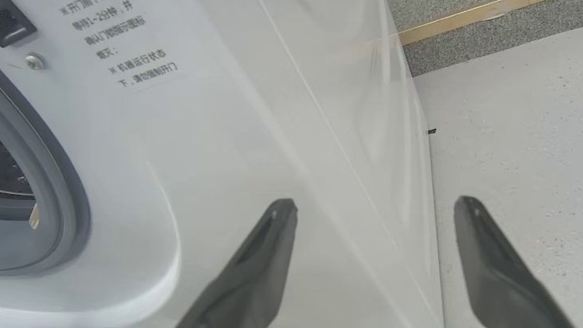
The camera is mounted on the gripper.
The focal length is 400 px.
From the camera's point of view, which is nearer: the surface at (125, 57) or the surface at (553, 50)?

surface at (125, 57)

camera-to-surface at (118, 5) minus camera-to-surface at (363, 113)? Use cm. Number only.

-17

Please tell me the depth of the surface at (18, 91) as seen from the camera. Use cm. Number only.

25

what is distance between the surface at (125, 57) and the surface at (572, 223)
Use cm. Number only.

57

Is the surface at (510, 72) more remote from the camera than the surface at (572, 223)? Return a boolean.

True

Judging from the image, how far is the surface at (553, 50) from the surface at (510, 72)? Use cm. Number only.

10

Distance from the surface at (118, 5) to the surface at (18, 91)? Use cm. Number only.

11

